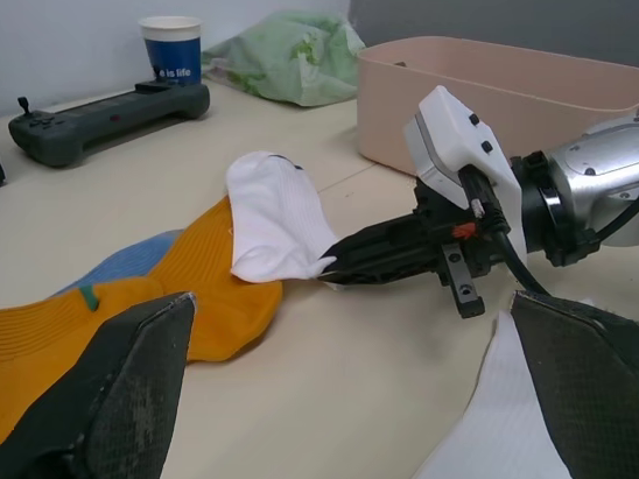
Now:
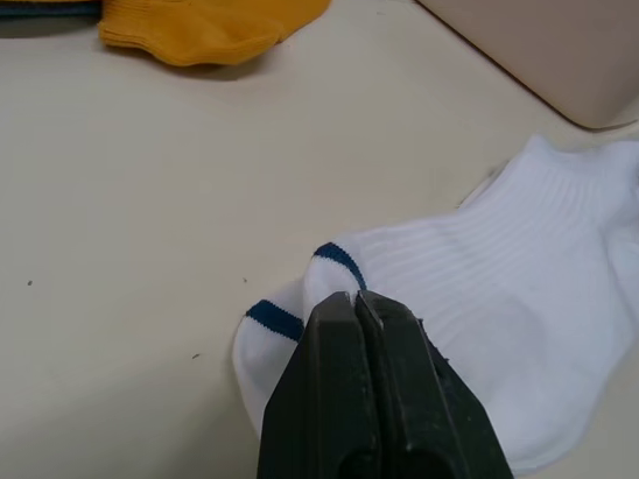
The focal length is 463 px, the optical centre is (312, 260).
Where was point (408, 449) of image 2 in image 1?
on the gripper
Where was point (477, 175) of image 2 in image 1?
[488, 339]
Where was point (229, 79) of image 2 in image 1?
[264, 346]
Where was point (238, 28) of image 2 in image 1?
[257, 305]
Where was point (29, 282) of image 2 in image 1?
out of view
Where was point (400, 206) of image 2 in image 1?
[436, 416]
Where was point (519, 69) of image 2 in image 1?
hidden
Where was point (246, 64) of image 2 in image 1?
[271, 321]
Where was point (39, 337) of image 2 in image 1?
out of view
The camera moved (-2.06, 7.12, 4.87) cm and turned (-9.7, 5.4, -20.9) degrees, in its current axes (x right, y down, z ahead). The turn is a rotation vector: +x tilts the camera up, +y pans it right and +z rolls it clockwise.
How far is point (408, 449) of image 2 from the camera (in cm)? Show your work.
Same point in image 1: it moves with the camera, so can't triangulate
Depth ~ 5.6 cm
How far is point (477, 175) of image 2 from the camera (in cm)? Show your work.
Same point in image 1: (488, 339)
Lens distortion: small
Corrected for the turn = (488, 339) rotated by (9.7, -5.4, 20.9) degrees = (413, 307)
Shift in y = 307 - 175 = 132 px
Pixels from centre = 307 - 260 = 47 px
Depth = (focal length * move down - pixels from centre * move ahead) / shift = (463 * 7.12 - 47 * 4.87) / 132 = (3296.56 - 228.89) / 132 = 3067.67 / 132 = 23.2 cm
